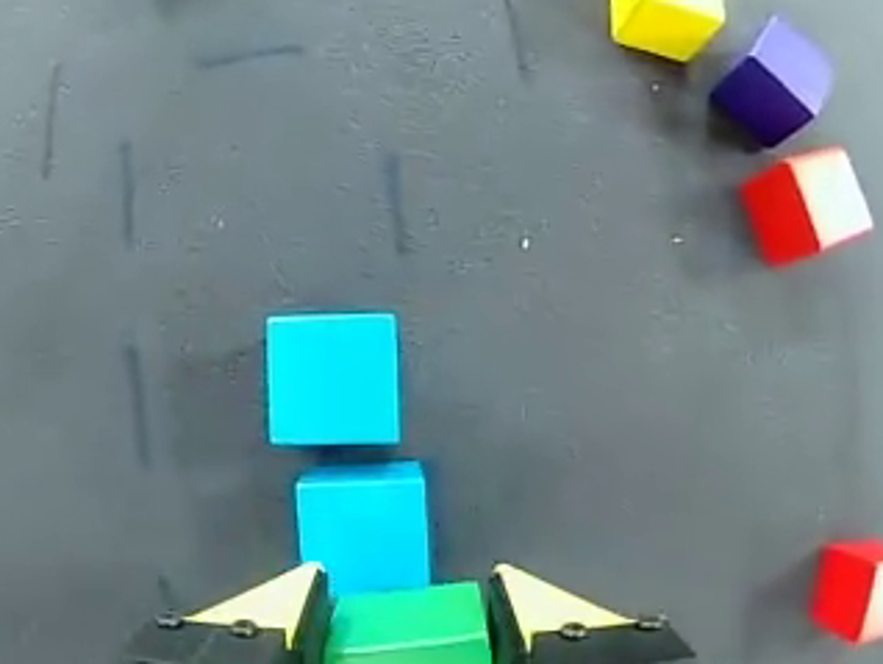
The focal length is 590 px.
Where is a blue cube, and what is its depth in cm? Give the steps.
Pixel: (334, 365)
Opposite edges: (267, 380), (398, 380)
Apparent size = 398 - 267 = 131 px
Physical size ≈ 3.0 cm
Depth = focal length * physical size / apparent size = 590 * 3.0 / 131 = 13.5 cm
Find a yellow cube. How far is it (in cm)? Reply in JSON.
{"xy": [667, 4], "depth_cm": 14.5}
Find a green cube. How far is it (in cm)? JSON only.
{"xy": [409, 651], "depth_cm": 8.9}
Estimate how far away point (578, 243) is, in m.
0.168
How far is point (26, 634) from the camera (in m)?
0.152
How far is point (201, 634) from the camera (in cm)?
7.3
